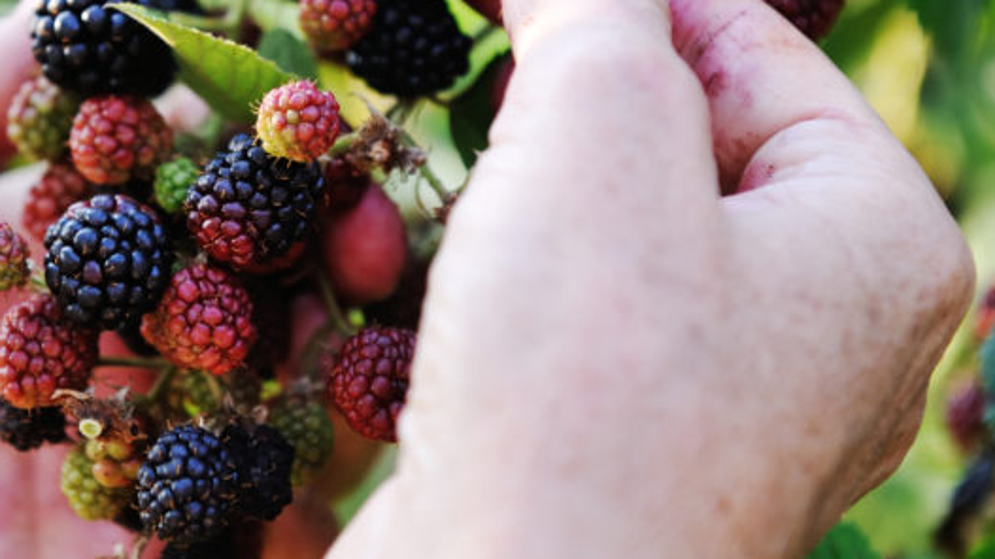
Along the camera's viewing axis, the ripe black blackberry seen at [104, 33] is 12 in out.
